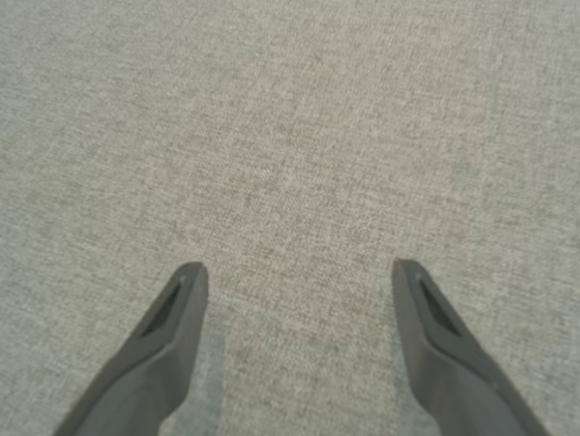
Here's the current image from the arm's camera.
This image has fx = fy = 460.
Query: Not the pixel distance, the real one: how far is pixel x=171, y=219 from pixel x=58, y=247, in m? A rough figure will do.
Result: ~0.04 meters.
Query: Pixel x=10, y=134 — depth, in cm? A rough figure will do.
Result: ~17 centimeters.
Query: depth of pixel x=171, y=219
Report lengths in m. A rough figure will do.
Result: ~0.14 meters.
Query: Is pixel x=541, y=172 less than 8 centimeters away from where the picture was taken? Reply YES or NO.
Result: NO.
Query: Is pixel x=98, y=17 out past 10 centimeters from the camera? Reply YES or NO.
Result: YES.
